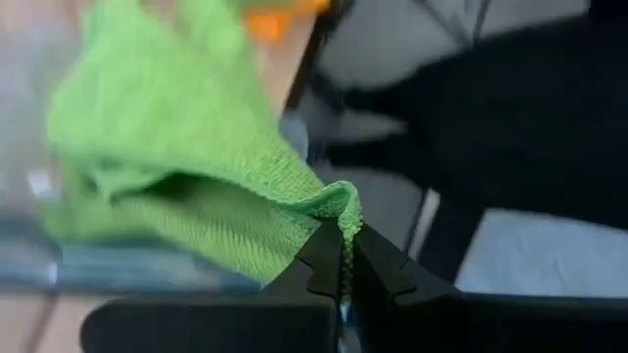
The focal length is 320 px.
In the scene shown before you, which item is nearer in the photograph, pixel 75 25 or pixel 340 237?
pixel 340 237

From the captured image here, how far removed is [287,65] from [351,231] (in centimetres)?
44.7

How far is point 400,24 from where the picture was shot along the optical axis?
5.776 ft

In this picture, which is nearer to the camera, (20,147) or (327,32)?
(20,147)

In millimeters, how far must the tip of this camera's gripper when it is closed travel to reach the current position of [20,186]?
404

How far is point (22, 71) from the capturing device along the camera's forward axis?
12.86 inches

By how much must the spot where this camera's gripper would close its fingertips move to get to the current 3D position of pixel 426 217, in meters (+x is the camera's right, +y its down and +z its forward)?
(0.636, 0.201, 1.752)

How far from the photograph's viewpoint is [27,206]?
0.35 m

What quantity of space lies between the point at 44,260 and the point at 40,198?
70 millimetres

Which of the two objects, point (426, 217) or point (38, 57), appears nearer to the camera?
point (38, 57)

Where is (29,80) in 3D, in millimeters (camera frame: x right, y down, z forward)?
(-301, -104, 331)

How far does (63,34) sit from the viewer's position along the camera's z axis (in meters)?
0.34

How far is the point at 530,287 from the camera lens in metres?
1.74

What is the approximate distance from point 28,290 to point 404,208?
1676 millimetres

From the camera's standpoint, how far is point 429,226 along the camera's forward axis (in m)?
1.84

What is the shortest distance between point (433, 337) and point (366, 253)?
0.03m

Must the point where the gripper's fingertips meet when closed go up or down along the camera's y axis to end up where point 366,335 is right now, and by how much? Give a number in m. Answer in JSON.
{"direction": "down", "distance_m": 0.019}

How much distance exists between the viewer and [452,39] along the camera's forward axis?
202.5 centimetres

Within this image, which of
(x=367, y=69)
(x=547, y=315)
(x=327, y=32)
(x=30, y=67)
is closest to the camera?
(x=547, y=315)

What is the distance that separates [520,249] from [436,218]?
46.3cm

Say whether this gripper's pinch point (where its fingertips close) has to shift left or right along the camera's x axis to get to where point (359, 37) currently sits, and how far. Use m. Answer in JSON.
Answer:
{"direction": "right", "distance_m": 0.213}

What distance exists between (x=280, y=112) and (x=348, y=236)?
430mm

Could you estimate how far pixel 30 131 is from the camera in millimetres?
339

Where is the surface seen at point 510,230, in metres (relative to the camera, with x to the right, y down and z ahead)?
(1.048, 0.277, 1.699)

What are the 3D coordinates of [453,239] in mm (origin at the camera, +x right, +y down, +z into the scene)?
(738, 322, 1697)

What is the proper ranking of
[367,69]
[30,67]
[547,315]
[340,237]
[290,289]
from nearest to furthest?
[547,315] < [290,289] < [340,237] < [30,67] < [367,69]

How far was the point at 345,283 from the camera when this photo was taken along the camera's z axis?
0.09m
